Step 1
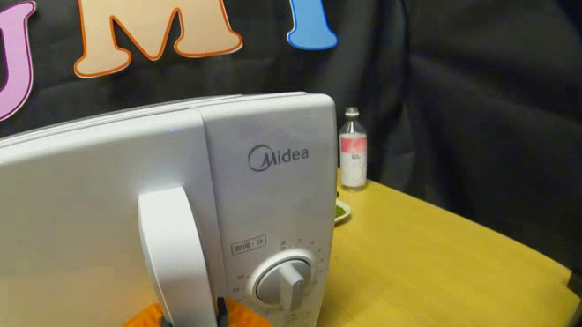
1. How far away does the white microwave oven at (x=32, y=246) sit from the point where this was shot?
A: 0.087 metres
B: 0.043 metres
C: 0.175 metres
A
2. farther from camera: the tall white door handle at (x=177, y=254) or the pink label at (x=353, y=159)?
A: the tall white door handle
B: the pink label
B
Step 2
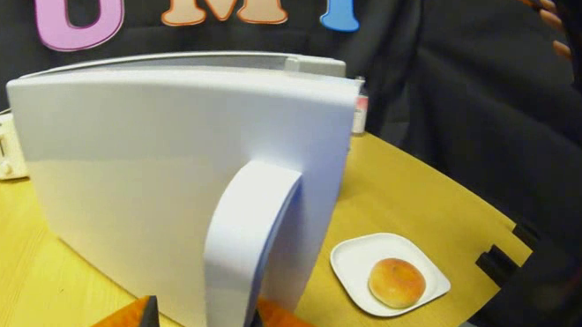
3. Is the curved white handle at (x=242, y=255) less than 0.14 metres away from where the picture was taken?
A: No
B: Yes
B
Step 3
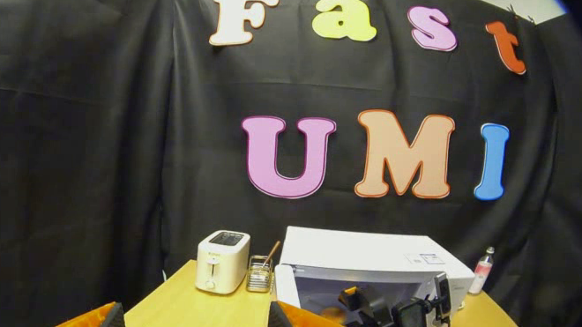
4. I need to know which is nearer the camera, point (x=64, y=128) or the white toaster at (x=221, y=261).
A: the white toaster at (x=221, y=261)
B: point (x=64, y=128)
B
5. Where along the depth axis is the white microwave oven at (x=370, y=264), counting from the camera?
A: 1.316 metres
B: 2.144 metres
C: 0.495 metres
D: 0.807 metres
C
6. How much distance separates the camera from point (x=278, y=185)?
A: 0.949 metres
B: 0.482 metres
A
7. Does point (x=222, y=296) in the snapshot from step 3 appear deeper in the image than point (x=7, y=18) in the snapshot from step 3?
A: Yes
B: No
A
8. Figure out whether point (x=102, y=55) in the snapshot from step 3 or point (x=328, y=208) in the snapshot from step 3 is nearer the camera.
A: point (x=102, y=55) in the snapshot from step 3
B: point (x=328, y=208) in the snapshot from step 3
A
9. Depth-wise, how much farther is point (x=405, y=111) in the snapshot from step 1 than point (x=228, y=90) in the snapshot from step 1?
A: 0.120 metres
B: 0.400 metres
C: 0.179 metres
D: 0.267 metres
D
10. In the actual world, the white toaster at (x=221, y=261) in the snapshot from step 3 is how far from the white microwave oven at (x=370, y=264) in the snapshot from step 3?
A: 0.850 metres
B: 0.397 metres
B
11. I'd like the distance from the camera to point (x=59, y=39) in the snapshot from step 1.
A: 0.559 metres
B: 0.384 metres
B
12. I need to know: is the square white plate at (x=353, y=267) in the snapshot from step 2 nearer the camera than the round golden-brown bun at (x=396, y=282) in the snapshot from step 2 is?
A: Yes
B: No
B
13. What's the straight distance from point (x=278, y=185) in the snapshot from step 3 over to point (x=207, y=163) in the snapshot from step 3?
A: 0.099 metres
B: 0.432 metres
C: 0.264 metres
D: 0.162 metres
C
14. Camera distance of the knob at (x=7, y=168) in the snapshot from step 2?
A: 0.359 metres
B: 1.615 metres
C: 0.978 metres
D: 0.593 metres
A
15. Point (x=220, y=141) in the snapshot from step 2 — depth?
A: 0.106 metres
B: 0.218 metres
A
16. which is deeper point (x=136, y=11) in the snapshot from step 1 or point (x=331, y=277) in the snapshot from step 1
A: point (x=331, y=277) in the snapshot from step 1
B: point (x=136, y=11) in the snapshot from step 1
B
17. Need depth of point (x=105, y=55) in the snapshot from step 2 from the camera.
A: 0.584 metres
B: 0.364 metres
A
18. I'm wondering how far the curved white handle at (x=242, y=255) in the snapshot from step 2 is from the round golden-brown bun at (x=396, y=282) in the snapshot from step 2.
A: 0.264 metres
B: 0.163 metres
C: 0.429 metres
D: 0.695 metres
A
